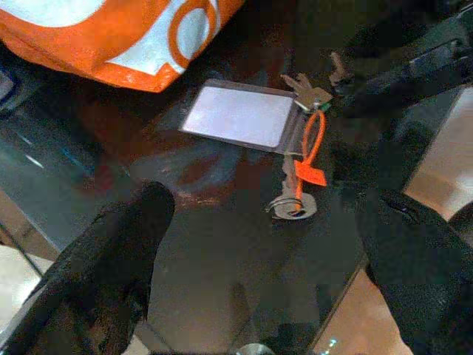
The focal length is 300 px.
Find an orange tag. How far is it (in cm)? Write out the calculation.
Position in the image: (312, 175)
Opposite edges: (295, 168), (326, 180)
Apparent size = √((326 - 295)² + (180 - 168)²) = 33 px
Real size ≈ 2.4 cm
Distance = focal length × real size / apparent size = 300 × 2.4 / 33 = 21.8 cm
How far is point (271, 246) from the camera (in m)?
0.201
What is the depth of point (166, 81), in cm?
26.8
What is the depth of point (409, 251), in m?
0.072
